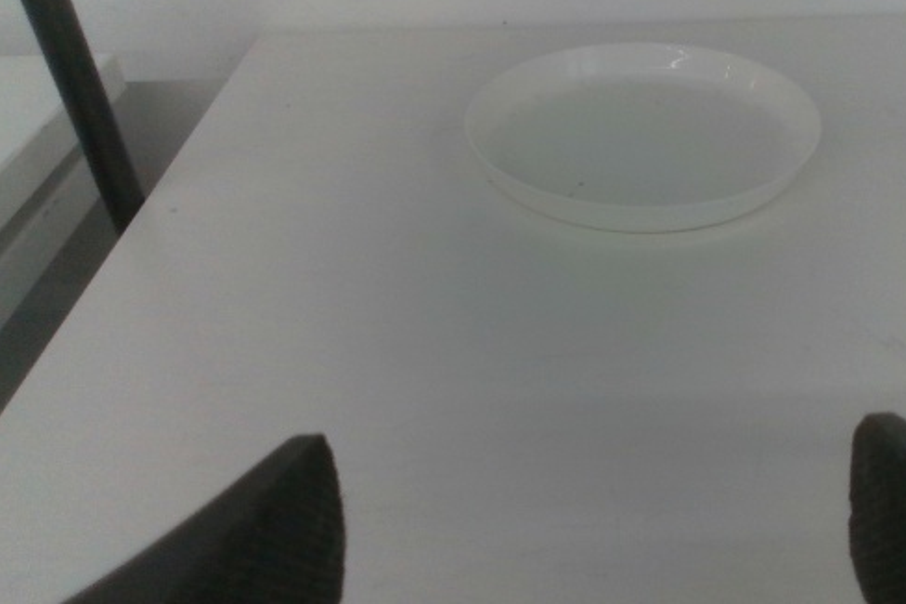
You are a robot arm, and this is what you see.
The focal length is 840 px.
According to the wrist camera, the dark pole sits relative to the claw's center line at 0.02 m up.
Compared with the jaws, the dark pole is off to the left.
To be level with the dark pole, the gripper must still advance 0.28 m.
